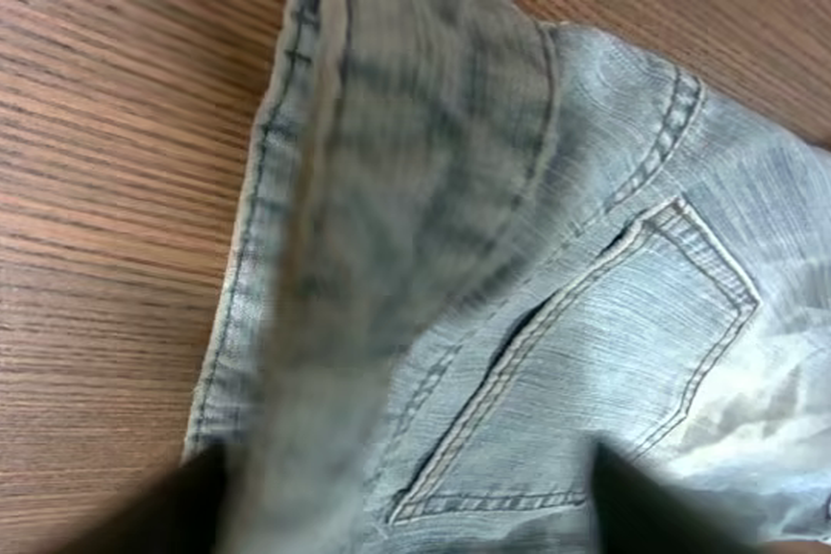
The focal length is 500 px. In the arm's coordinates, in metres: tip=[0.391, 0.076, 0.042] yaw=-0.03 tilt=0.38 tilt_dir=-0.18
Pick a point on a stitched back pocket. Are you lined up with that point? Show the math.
Stitched back pocket: at (656, 291)
Going straight down, the gripper lands at: (343, 319)
Error right in the picture: about 0.116 m
Error up in the picture: about -0.017 m (as if seen from straight overhead; perspective puts the point's pixel above the landing spot)
Picture right, in the arm's axes = (cos(yaw), sin(yaw)) = (cos(-0.03), sin(-0.03)) = (1.000, -0.030)
Picture up, in the arm's axes = (-sin(yaw), cos(yaw)) = (0.030, 1.000)
Move = error right * picture right + error up * picture up = 0.116 * (1.000, -0.030) + (-0.017) * (0.030, 1.000) = (0.115, -0.020) m
New position = tip + move = (0.391, 0.076) + (0.115, -0.020) = (0.506, 0.056) m
Length of the move = sqrt(0.115^2 + (-0.020)^2) = 0.117 m
Lined up (within 0.02 m)? 0.117 >= 0.02, so no
